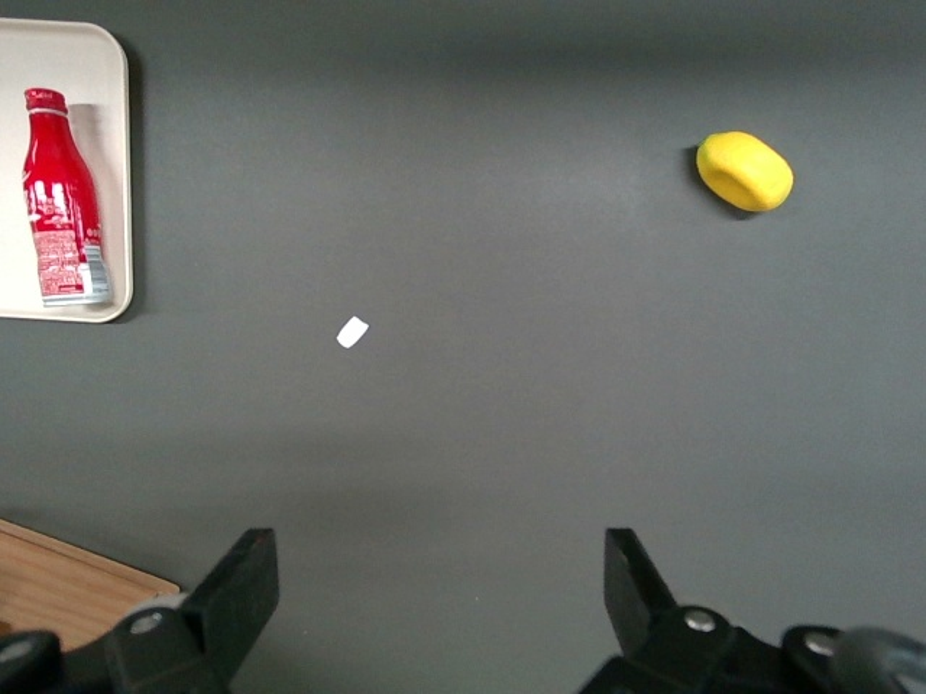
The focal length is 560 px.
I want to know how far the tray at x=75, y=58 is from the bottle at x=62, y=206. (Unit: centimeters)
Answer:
14.2 cm.
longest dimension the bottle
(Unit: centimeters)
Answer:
18.6 cm.
